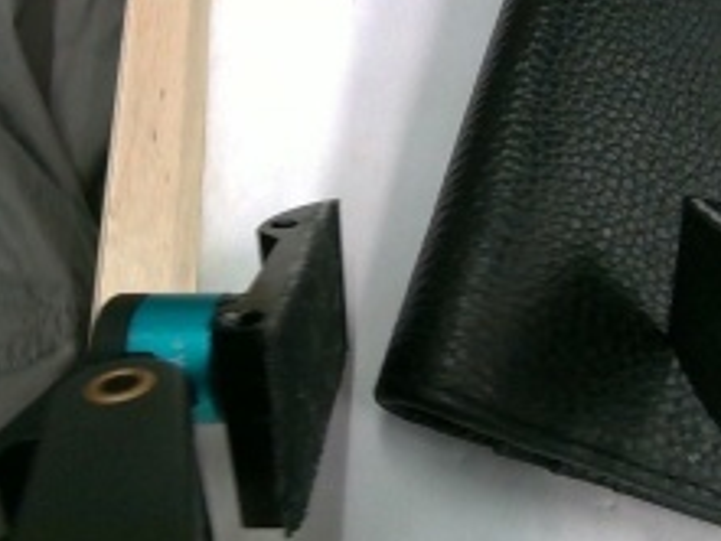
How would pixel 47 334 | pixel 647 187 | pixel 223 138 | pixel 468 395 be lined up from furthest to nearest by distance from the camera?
pixel 47 334, pixel 223 138, pixel 647 187, pixel 468 395

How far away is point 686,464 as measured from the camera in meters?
0.09

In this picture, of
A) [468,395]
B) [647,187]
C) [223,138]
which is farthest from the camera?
[223,138]

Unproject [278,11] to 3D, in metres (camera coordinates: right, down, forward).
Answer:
(-0.015, -0.051, 0.144)

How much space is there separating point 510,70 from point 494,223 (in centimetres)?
2.9

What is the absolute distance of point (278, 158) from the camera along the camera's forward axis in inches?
5.03

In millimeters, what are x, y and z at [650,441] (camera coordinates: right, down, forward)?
(39, 23, 90)

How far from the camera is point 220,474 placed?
9.0 centimetres

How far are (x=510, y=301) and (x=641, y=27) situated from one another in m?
0.07

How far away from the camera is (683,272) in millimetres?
94

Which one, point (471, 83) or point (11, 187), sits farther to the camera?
point (11, 187)

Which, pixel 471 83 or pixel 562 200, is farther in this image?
pixel 471 83

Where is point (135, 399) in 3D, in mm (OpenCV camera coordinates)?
(-20, 12, 68)

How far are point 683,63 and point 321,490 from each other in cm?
9.7

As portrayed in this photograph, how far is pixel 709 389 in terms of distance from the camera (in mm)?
85

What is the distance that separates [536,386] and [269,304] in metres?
0.04

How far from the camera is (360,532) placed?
0.332 feet

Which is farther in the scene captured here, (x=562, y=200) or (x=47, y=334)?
(x=47, y=334)

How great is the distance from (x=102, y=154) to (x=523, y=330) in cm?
19.5

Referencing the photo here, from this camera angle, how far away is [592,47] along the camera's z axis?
0.12 metres

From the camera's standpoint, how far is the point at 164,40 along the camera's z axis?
0.15 m

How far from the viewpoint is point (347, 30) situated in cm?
14.5

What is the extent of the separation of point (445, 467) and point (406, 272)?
3.4 centimetres
